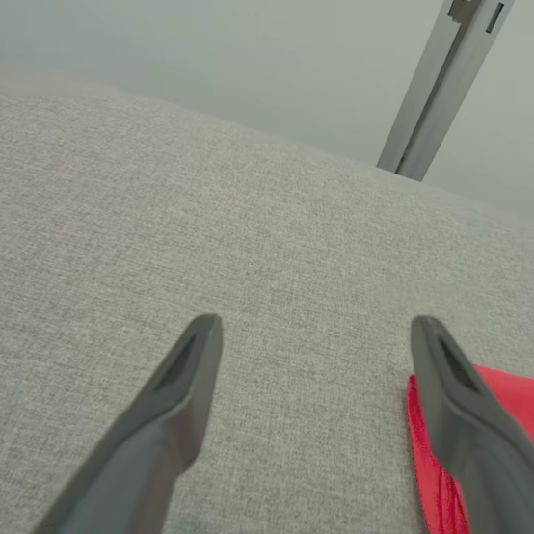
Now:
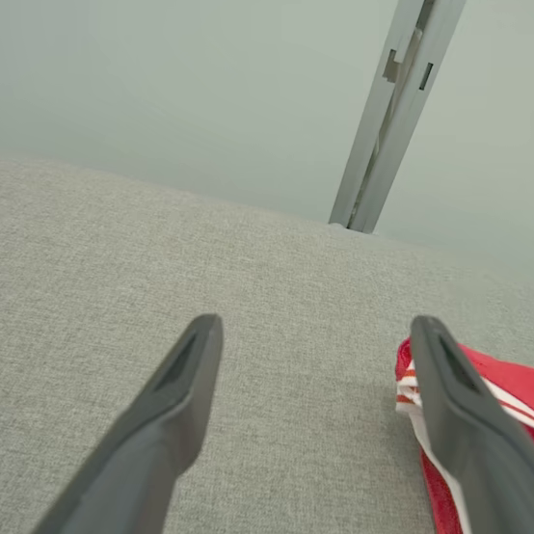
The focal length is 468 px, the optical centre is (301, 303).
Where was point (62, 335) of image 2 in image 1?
[110, 252]
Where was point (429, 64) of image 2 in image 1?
[499, 4]
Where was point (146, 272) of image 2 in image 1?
[198, 196]
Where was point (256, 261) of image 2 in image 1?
[311, 196]
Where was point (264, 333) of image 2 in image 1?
[321, 269]
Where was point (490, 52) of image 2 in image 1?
out of view
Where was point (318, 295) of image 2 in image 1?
[376, 236]
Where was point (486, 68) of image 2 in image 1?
out of view
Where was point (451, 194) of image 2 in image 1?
[507, 151]
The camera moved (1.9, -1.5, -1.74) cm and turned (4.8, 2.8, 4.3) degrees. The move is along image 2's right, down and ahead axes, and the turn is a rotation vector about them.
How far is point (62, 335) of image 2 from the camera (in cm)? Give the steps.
Same point in image 1: (110, 252)
Lens distortion: small
With the camera's turn undone = (110, 252) rotated by (-4.8, -2.8, -4.3) degrees = (82, 306)
Parallax in y = 306 − 335 = -29 px
Pixels from centre = 306 − 303 = 3 px
Depth = (focal length × move down − pixels from centre × move ahead) ÷ parallax = (468 × (-1.5) − 3 × (-1.74)) ÷ (-29) = (-702 − (-5.22)) ÷ (-29) = -696.78 ÷ (-29) = 24.0 cm
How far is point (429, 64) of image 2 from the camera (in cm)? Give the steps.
Same point in image 1: (499, 4)
Lens distortion: too large to triangulate
Depth by eye ≈ 62.7 cm
